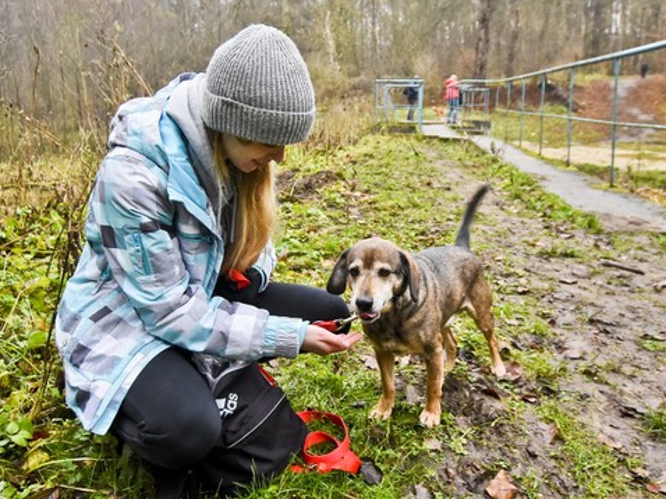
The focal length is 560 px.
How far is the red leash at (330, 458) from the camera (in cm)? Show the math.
Edges: (292, 467), (361, 467)
Actual span ≈ 29.3 cm
Span in pixels = 361 - 292 = 69 px
Depth = focal length * actual span / span in pixels = 560 * 29.3 / 69 = 237.8 cm
